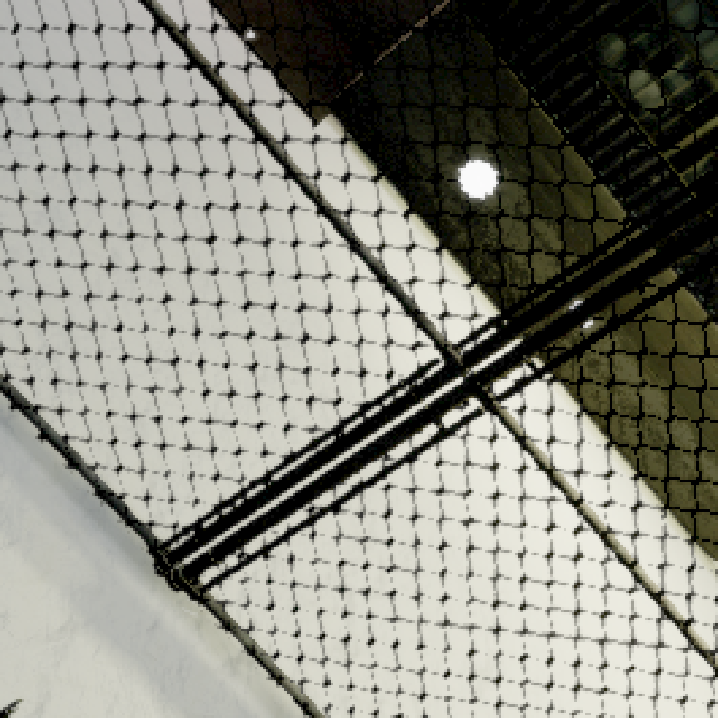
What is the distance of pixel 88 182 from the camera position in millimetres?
4313

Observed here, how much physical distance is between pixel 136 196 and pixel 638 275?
2.91m

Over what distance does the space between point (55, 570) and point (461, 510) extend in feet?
9.82

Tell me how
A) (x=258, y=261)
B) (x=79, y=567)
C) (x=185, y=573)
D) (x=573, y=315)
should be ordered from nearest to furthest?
1. (x=573, y=315)
2. (x=79, y=567)
3. (x=185, y=573)
4. (x=258, y=261)

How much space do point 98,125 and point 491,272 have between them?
14.5ft

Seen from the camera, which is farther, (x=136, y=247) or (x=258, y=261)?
(x=258, y=261)

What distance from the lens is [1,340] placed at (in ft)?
11.2

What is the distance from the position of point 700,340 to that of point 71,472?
20.9 ft

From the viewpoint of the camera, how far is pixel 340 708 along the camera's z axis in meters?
3.88

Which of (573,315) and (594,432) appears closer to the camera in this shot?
(573,315)

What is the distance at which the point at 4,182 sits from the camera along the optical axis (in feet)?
12.6

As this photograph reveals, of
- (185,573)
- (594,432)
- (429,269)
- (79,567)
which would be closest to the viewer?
(79,567)

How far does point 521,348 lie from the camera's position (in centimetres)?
275

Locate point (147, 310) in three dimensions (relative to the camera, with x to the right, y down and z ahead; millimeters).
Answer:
(-994, -265, 4169)

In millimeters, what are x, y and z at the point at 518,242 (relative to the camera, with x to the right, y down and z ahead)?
(1483, -1119, 7924)

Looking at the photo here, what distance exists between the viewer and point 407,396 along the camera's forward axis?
2.91m

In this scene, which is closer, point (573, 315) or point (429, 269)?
point (573, 315)

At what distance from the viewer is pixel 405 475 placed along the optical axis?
5.29 metres

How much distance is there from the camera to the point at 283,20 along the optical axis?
796 centimetres

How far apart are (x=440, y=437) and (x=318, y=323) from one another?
2550 mm

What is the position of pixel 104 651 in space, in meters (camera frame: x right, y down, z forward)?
(-0.83, 0.91, 3.13)

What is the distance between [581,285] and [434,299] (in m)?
4.60

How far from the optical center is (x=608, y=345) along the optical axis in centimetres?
827
